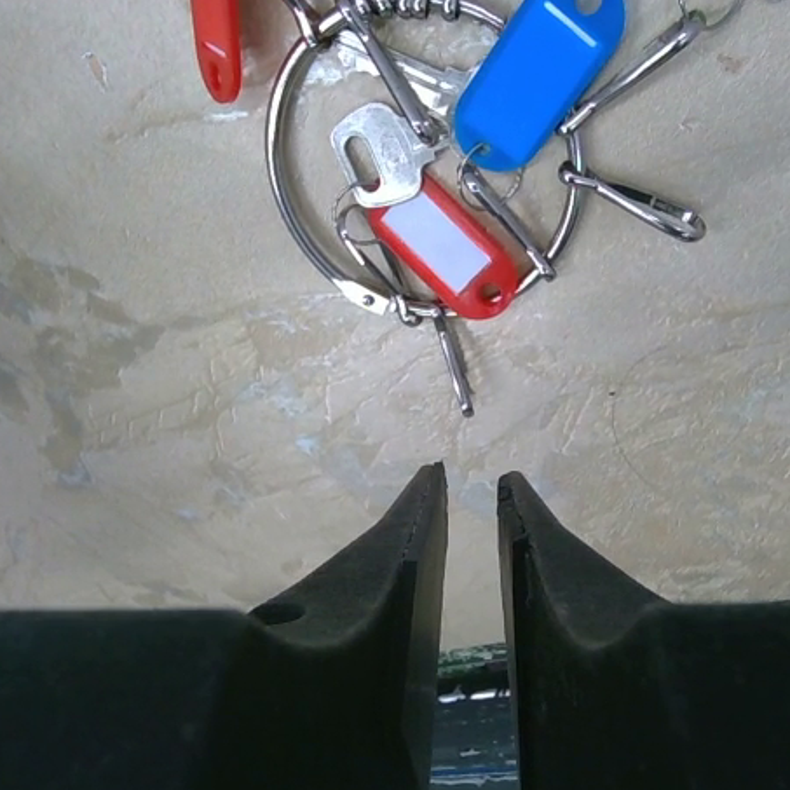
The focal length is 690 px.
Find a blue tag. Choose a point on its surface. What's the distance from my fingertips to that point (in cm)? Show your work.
Where the fingertips would meet: pixel (468, 490), depth ≈ 15.0 cm
Blue tag: pixel (553, 49), depth ≈ 15.0 cm
Ahead = object depth - fingertip depth = 15.0 - 15.0 = 0.0 cm
Right of the fingertips ≈ 1.9 cm
Down from the fingertips ≈ -9.7 cm
Total distance = √(ahead² + right² + down²) = √(0.0² + 1.9² + (-9.7)²) = 9.9 cm
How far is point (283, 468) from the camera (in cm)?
25.7
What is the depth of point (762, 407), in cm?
20.5
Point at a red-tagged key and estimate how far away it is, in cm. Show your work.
Position in the image: (429, 229)
Edges: (402, 202), (507, 307)
Span in the image = √((507 - 402)² + (307 - 202)²) = 148 px
Physical span ≈ 4.0 cm
Distance = focal length × physical span / span in the image = 690 × 4.0 / 148 = 18.6 cm
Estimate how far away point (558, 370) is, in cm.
21.0
